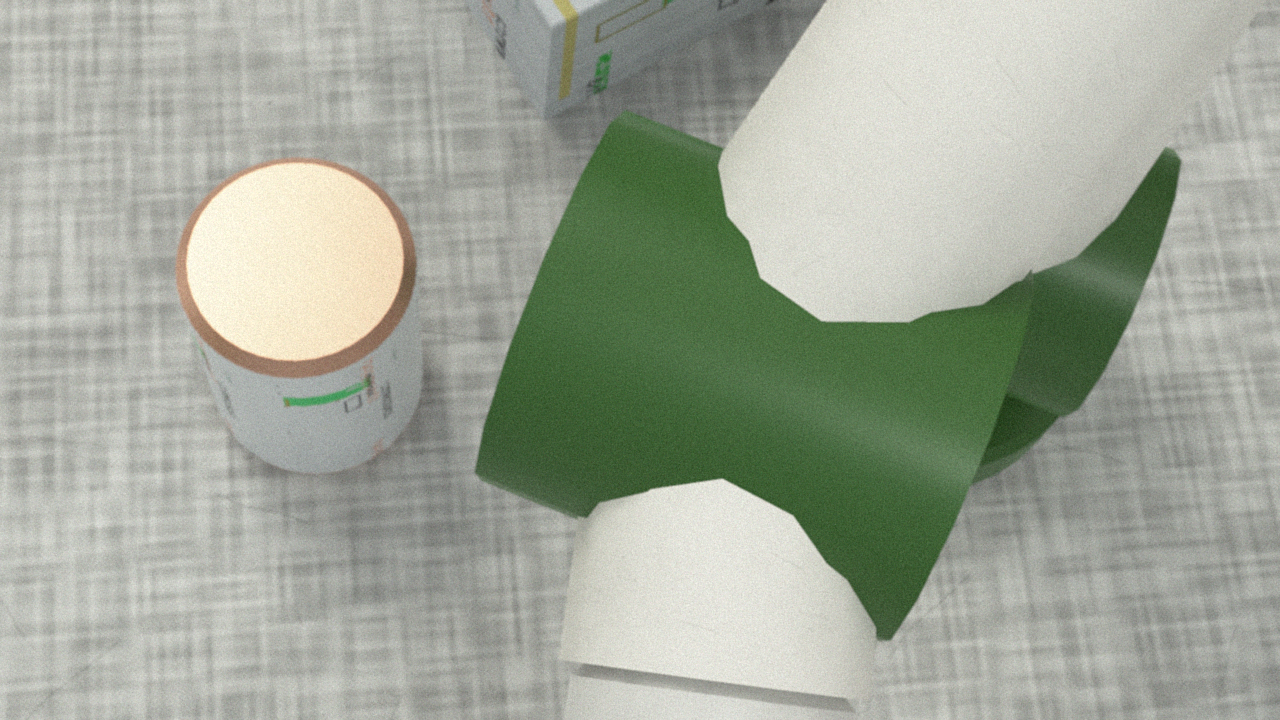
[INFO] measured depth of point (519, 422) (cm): 42
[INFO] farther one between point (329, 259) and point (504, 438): point (329, 259)
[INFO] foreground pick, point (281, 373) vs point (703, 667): point (703, 667)
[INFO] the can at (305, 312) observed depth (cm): 60
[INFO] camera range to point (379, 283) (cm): 61
